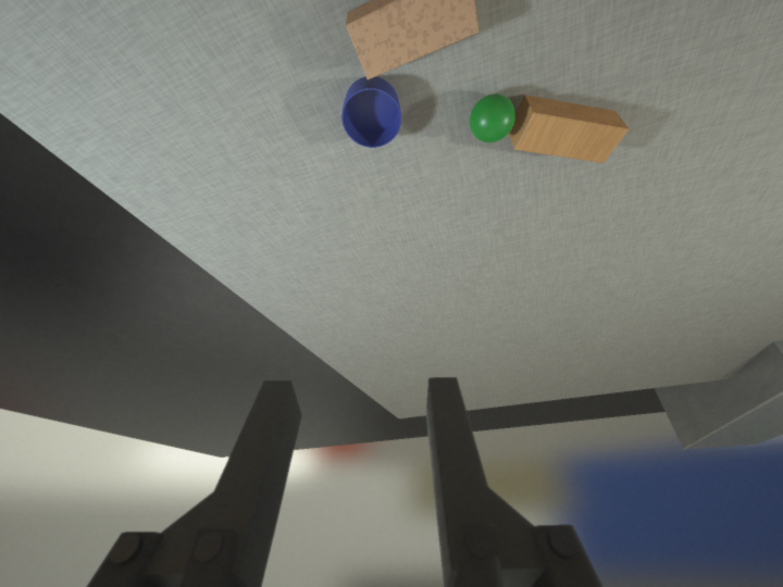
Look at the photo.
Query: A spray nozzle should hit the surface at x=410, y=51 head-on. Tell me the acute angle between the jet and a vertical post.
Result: ~0 degrees.
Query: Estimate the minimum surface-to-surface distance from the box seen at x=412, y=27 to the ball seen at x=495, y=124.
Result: ~54 mm.
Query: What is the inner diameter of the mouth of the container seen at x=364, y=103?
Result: ~51 mm.
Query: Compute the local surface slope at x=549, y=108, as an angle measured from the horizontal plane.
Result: ~90 degrees.
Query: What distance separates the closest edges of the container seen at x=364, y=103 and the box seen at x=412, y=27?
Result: ~8 mm.
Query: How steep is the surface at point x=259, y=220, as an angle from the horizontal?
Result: ~0 degrees.
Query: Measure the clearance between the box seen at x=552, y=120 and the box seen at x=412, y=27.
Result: ~81 mm.
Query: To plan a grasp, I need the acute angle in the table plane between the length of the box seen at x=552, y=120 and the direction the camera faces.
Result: ~80 degrees.
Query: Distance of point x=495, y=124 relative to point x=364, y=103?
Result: ~119 mm.
